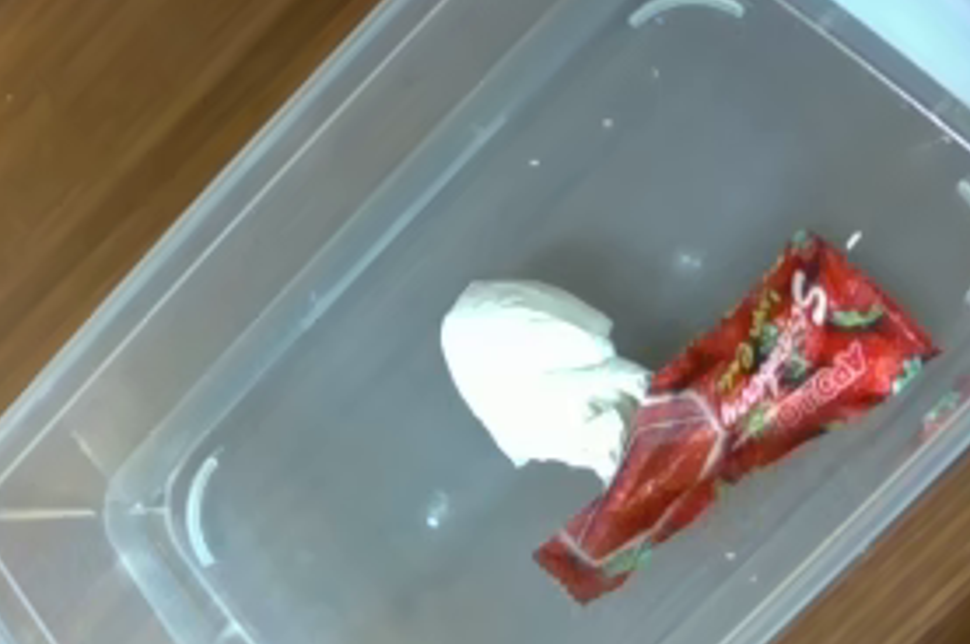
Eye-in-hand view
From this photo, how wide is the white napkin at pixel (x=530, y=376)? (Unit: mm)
63 millimetres.
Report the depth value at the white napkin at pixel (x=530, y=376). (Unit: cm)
35 centimetres.
